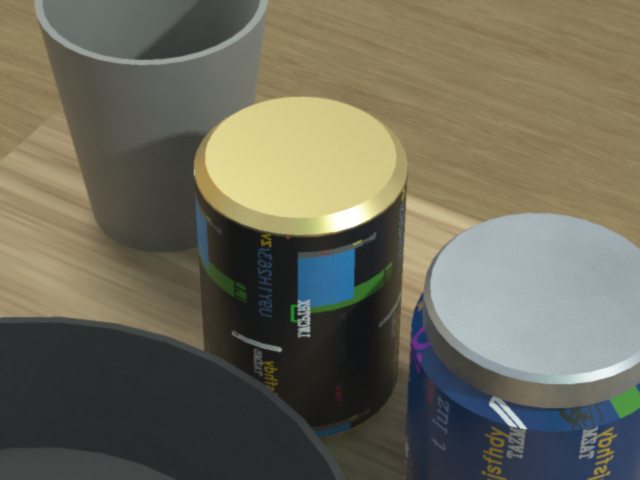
true distance the can located at <304, 254> to the cup located at <149, 101>: 11.3cm.
point <533, 386> / the jar located at <527, 355> distance: 1.0cm.
depth reading for the can located at <304, 254>: 58.6cm.
the jar located at <527, 355> compared to the cup located at <149, 101>, nearer: The jar.
point <323, 173> depth value: 59.8cm.
lens-to-point <346, 238> distance: 58.6cm.
depth at point <470, 136>: 180.8cm.
